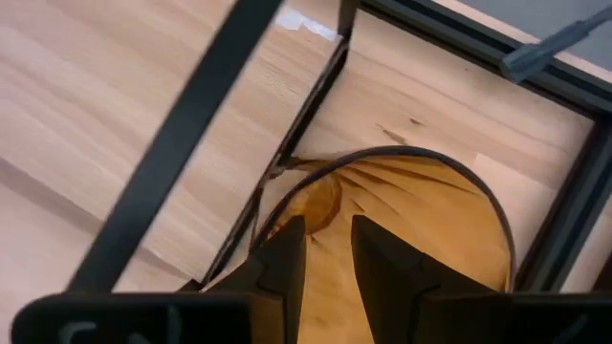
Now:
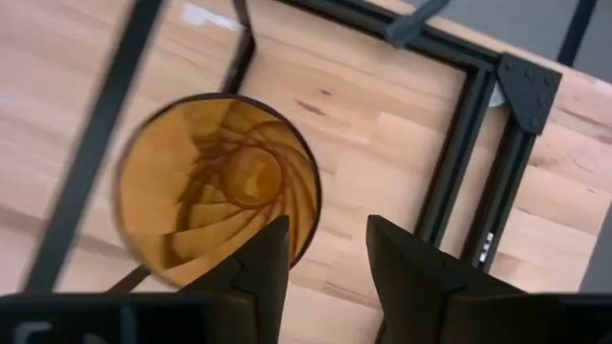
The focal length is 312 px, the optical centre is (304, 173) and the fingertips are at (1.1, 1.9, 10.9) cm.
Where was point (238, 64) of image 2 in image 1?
[326, 77]
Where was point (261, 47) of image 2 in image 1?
[351, 62]
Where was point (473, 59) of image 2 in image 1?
[609, 105]
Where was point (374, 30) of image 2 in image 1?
[485, 58]
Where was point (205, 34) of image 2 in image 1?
[297, 41]
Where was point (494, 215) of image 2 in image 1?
out of view
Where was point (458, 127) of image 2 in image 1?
[580, 185]
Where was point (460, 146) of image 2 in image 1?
[580, 210]
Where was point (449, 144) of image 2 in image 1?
[565, 204]
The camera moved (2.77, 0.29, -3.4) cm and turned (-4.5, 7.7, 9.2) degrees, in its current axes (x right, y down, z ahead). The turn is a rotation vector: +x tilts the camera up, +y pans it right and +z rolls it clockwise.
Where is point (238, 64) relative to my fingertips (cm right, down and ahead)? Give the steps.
In image 1: (326, 77)
Lens distortion: small
Without the rotation = (326, 77) rotated by (4.5, -7.7, -9.2) degrees = (266, 50)
Parallax in x = 266 − 238 = 28 px
Pixels from centre = 266 − 304 = -38 px
Depth = (focal length × move right − pixels from centre × move ahead) / parallax = (312 × 2.77 − (-38) × (-3.4)) / 28 = (864.24 − 129.2) / 28 = 735.04 / 28 = 26.3 cm
Right of the camera ≈ -5.6 cm
Down from the camera ≈ -9.3 cm
From the fingertips = (right, down, depth) − fingertips = (-5.6, -9.3, 26.3) − (1.1, 1.9, 10.9) = (-6.7, -11.2, 15.4) cm
Between the fingers? no
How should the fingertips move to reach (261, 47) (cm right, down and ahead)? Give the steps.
In image 1: (351, 62)
Lens distortion: small
Without the rotation = (351, 62) rotated by (4.5, -7.7, -9.2) degrees = (289, 32)
Parallax in x = 289 − 261 = 28 px
Pixels from centre = 289 − 304 = -15 px
Depth = (focal length × move right − pixels from centre × move ahead) / parallax = (312 × 2.77 − (-15) × (-3.4)) / 28 = (864.24 − 51) / 28 = 813.24 / 28 = 29.0 cm
Right of the camera ≈ -4.0 cm
Down from the camera ≈ -11.9 cm
From the fingertips = (right, down, depth) − fingertips = (-4.0, -11.9, 29.0) − (1.1, 1.9, 10.9) = (-5.1, -13.8, 18.1) cm
Between the fingers? no
